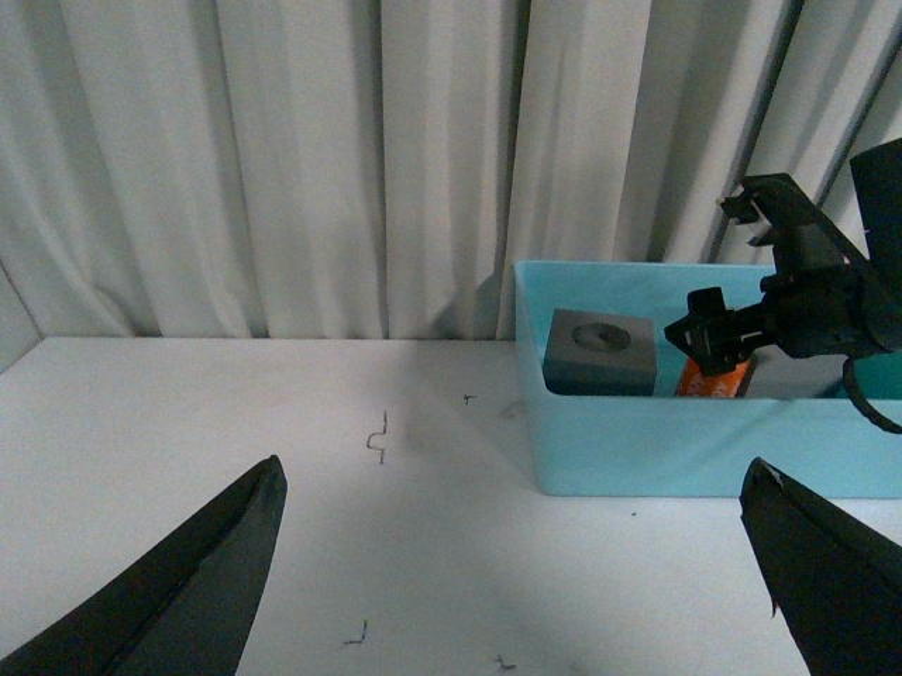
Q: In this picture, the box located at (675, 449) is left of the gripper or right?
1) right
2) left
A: 1
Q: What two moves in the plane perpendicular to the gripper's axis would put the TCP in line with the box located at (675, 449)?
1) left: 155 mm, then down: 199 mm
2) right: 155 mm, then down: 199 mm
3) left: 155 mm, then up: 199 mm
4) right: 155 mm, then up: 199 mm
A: 2
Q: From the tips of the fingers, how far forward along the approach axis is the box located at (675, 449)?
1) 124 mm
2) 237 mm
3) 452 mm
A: 2
